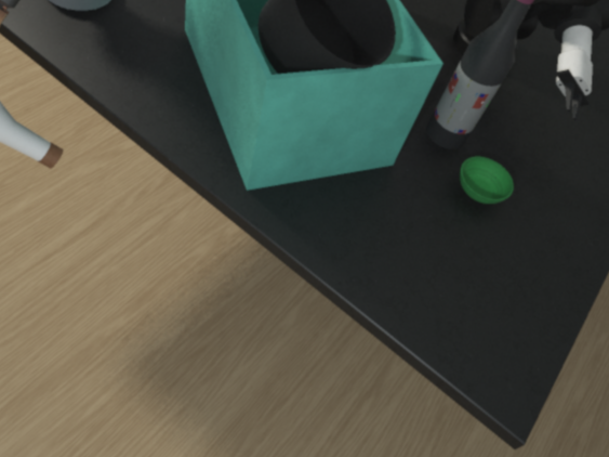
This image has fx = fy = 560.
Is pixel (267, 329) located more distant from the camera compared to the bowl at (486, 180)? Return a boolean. true
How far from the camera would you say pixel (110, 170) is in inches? 66.2
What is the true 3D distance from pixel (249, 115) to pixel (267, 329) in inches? 32.8
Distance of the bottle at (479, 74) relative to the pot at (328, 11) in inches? 10.0
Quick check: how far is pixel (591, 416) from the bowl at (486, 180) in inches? 37.5
